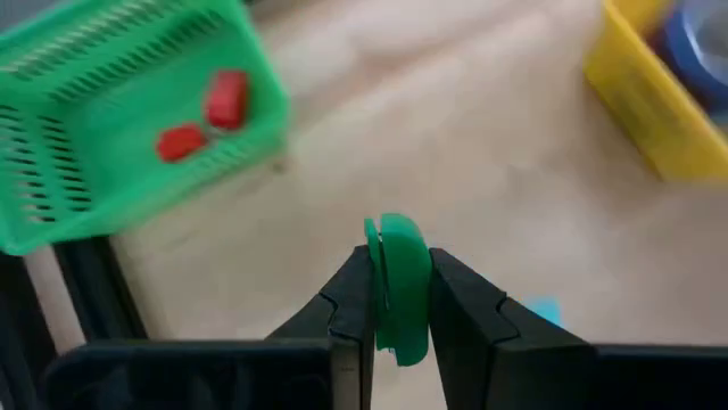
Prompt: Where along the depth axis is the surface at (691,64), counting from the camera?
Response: From the viewpoint of this photo, the surface at (691,64) is 0.168 metres away.

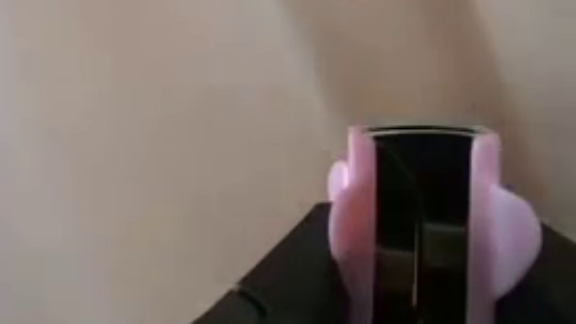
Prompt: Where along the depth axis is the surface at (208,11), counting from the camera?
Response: From the viewpoint of this photo, the surface at (208,11) is 0.122 metres away.

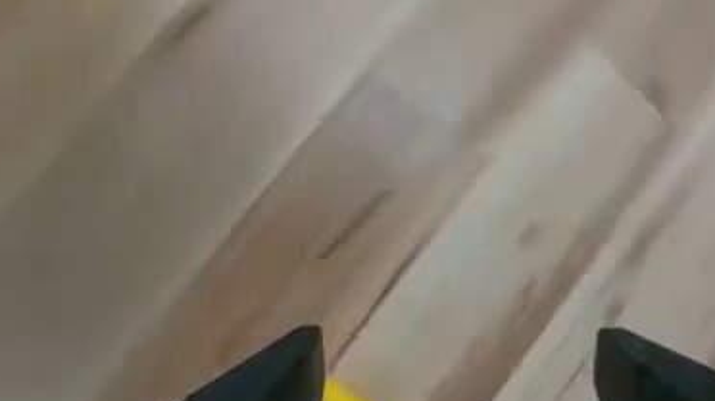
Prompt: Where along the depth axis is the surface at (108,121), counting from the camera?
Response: From the viewpoint of this photo, the surface at (108,121) is 0.158 metres away.

